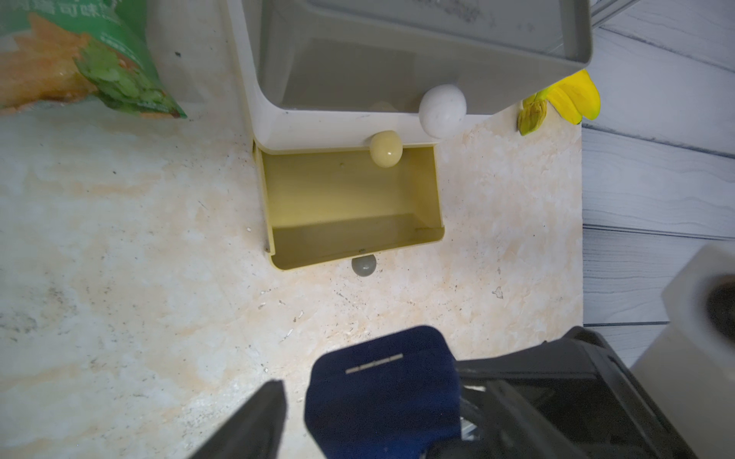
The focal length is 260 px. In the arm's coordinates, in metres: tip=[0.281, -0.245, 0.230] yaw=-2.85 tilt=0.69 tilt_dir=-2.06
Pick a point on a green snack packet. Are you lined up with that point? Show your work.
Green snack packet: pixel (77, 53)
Going straight down, the gripper lands at: (376, 388)
Error right in the picture ≈ -0.132 m
Error up in the picture ≈ 0.168 m
Picture right, in the arm's axes = (cos(yaw), sin(yaw)) = (cos(-2.85), sin(-2.85)) = (-0.958, -0.287)
Picture up, in the arm's axes = (-sin(yaw), cos(yaw)) = (0.287, -0.958)
Move = error right × picture right + error up × picture up = -0.132 × (-0.958, -0.287) + 0.168 × (0.287, -0.958) = (0.175, -0.123) m
New position = tip + move = (0.281, -0.245) + (0.175, -0.123) = (0.456, -0.368) m
Length of the move = √(0.175² + (-0.123)²) = 0.214 m
Lined up (within 0.02 m)? 0.214 ≥ 0.02, so no
